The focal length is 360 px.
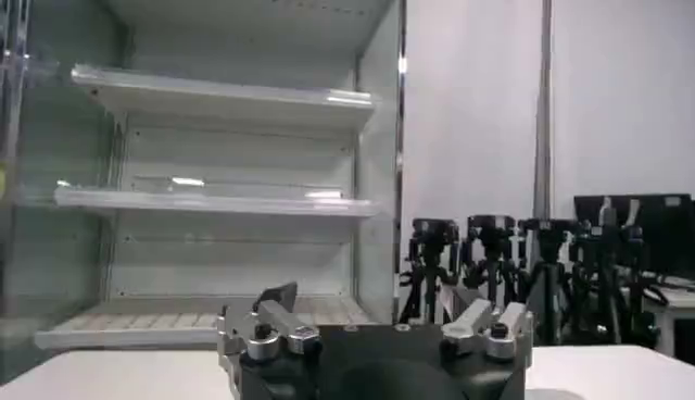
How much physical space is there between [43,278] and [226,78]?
92.2 cm

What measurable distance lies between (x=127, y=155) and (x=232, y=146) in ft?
1.260

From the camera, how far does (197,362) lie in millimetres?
632

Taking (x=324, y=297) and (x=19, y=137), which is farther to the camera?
(x=324, y=297)

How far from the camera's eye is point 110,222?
1274 millimetres

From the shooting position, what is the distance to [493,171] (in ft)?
6.259

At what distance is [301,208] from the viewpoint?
42.65 inches

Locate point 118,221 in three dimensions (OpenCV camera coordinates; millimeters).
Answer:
(-837, 59, 1298)

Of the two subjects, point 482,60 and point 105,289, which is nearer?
point 105,289

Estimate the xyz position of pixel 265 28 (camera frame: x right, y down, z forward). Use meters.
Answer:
(-0.319, -0.677, 1.372)

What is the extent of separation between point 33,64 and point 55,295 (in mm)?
627

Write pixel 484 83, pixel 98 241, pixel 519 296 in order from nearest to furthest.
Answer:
pixel 98 241
pixel 519 296
pixel 484 83

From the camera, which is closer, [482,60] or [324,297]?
[324,297]

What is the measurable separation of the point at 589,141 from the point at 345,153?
1.495 metres

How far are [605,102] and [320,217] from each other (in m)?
1.855

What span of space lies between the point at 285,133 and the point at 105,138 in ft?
2.102

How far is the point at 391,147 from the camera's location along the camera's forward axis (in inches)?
42.20

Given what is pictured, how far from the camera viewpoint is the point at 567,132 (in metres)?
2.017

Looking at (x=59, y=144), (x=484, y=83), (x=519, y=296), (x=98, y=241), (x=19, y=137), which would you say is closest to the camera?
(x=19, y=137)

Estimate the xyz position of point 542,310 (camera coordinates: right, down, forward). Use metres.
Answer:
(0.811, 0.440, 1.488)

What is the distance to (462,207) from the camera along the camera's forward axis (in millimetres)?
1852

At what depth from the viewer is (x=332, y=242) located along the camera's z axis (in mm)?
1459

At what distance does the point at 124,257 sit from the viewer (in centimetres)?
129.4
